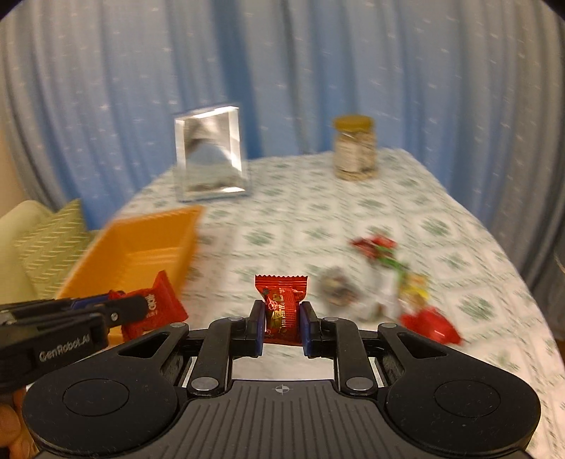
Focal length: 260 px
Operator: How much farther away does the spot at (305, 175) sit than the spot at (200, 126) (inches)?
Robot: 3.9 in
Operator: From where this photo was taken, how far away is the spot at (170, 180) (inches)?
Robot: 29.6 in
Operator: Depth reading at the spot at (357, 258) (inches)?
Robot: 14.6 in
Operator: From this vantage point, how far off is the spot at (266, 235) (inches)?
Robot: 17.7 in
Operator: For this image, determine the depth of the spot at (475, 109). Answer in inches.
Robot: 24.3 in
